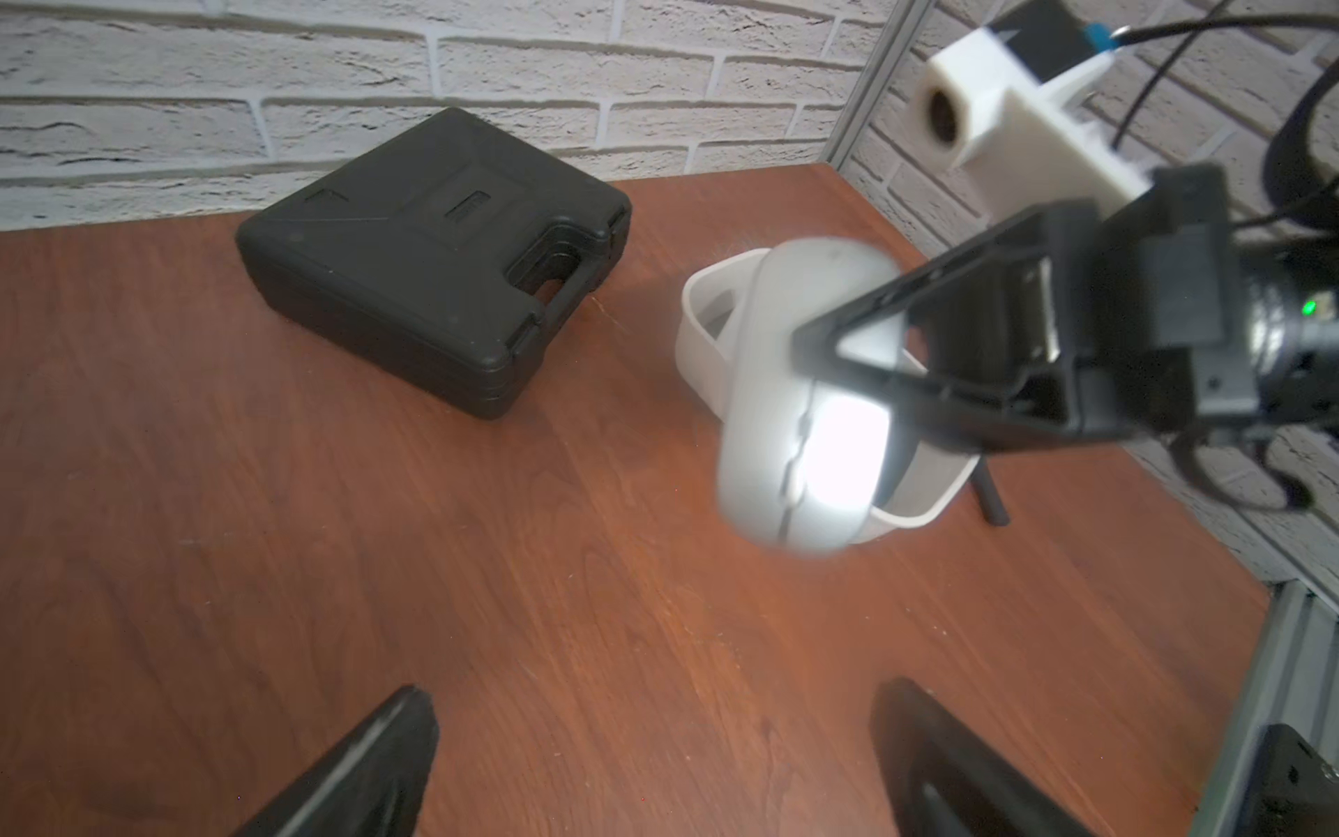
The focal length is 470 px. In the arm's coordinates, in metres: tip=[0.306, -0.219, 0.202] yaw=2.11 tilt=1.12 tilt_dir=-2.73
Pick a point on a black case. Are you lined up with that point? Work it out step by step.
Black case: at (406, 257)
Spot straight below the gripper: (567, 757)
Error right in the image ~ -0.141 m
Error up in the image ~ 0.257 m
Image right, in the arm's axes = (cos(yaw), sin(yaw)) = (cos(2.11), sin(2.11)) = (-0.513, 0.858)
Image up, in the arm's axes = (-sin(yaw), cos(yaw)) = (-0.858, -0.513)
Move = error right * image right + error up * image up = -0.141 * (-0.513, 0.858) + 0.257 * (-0.858, -0.513) = (-0.148, -0.253) m
New position = tip + move = (0.306, -0.219) + (-0.148, -0.253) = (0.158, -0.472) m
Length of the move = sqrt((-0.148)**2 + (-0.253)**2) = 0.293 m
Lined up (within 0.02 m)? 0.293 >= 0.02, so no
